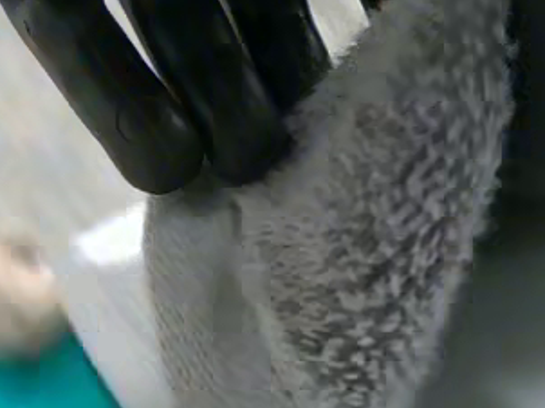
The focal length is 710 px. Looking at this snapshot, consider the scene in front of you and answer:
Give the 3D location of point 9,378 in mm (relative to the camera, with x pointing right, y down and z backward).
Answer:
(-103, 69, -290)

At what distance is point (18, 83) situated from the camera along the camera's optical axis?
57.7cm

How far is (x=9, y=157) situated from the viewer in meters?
0.581

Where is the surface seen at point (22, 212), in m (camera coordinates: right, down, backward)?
(-0.201, 0.006, -0.589)

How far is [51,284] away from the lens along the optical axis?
32.8cm

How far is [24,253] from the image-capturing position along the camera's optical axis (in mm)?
357

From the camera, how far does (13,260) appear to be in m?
0.329

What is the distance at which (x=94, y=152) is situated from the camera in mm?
599

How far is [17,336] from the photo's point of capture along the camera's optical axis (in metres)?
0.300

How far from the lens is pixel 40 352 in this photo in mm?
310

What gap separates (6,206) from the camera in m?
0.585
